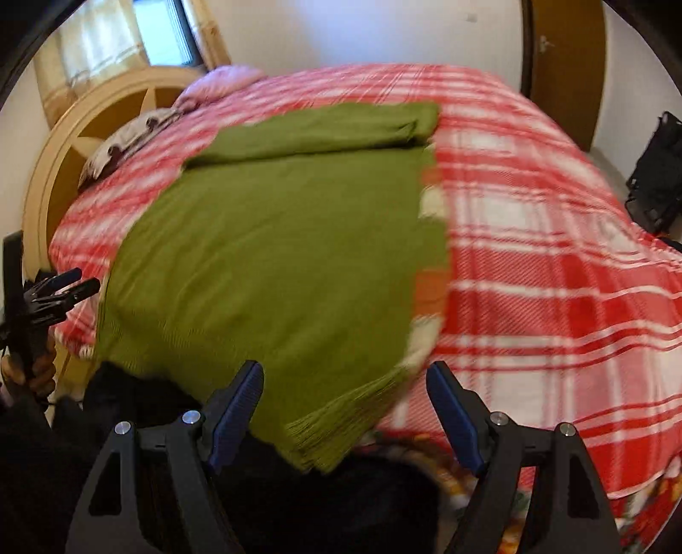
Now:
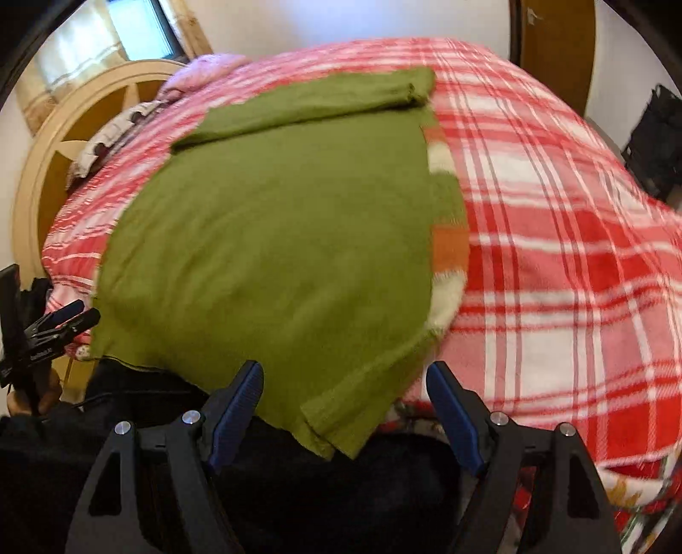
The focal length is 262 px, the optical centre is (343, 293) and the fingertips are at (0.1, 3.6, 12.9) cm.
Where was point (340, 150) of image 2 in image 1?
[340, 189]
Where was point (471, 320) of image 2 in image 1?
[445, 360]
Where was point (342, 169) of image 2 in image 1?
[340, 208]
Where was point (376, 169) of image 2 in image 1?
[372, 210]
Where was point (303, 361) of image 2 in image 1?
[291, 385]
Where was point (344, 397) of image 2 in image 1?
[325, 420]
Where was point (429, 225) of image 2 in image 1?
[414, 270]
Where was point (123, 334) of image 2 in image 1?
[128, 341]
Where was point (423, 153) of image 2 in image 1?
[416, 196]
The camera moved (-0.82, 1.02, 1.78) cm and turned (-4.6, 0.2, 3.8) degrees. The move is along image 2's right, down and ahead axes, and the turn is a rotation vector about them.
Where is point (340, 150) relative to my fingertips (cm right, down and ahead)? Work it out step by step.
In image 1: (340, 189)
Lens distortion: too large to triangulate
Estimated depth ≈ 22.0 cm
Right of the camera ≈ -0.3 cm
Down from the camera ≈ -13.4 cm
Offset = (right, down, depth) - fingertips = (-0.3, -13.4, 22.0) - (0.1, 3.6, 12.9) = (-0.4, -17.0, 9.1) cm
Between the fingers? no
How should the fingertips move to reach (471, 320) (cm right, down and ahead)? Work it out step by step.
In image 1: (445, 360)
Lens distortion: too large to triangulate
Estimated depth ≈ 14.3 cm
Right of the camera ≈ 7.6 cm
Down from the camera ≈ 1.6 cm
Offset = (right, down, depth) - fingertips = (7.6, 1.6, 14.3) - (0.1, 3.6, 12.9) = (7.5, -2.0, 1.4) cm
Between the fingers? no
